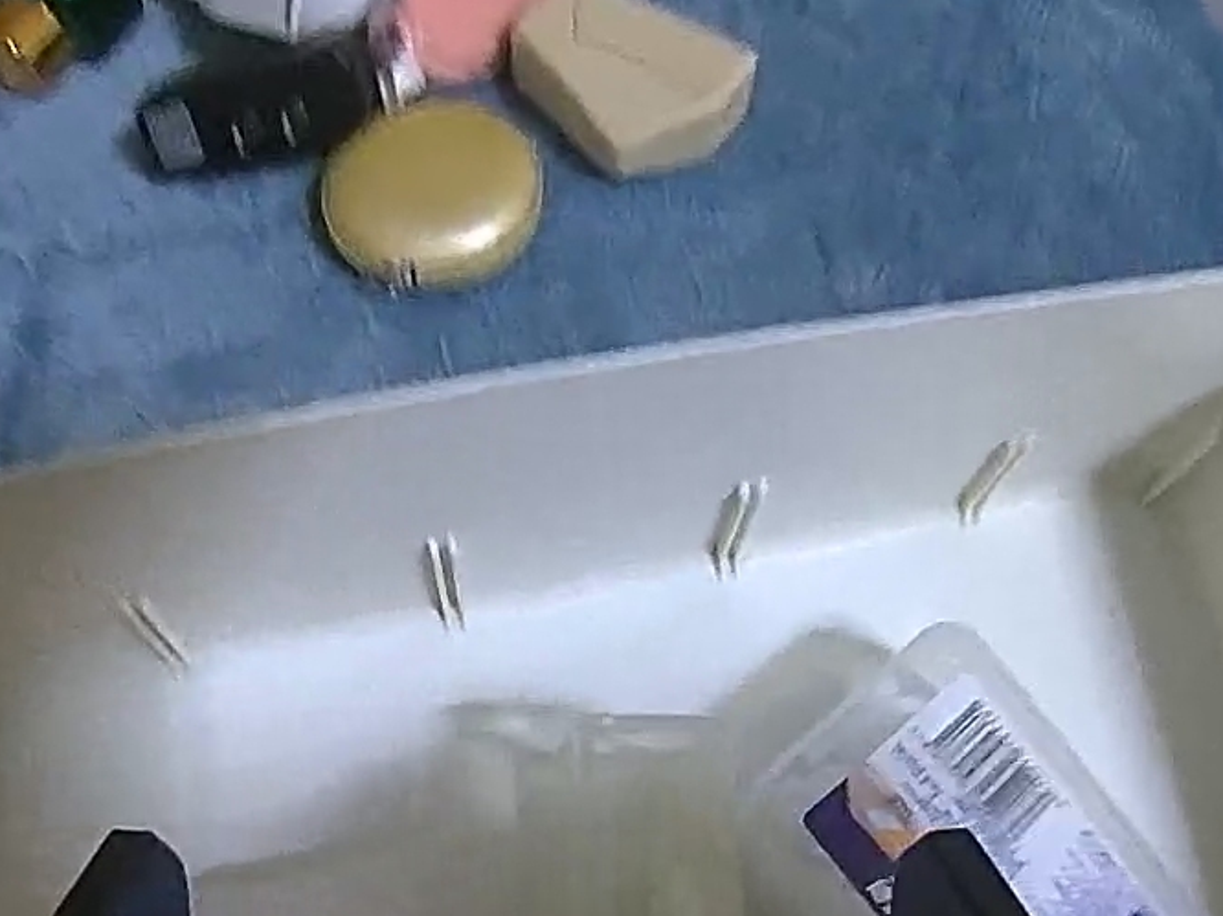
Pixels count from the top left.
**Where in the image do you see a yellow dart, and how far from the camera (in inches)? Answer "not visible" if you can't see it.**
not visible

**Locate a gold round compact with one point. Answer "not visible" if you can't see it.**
[430, 199]

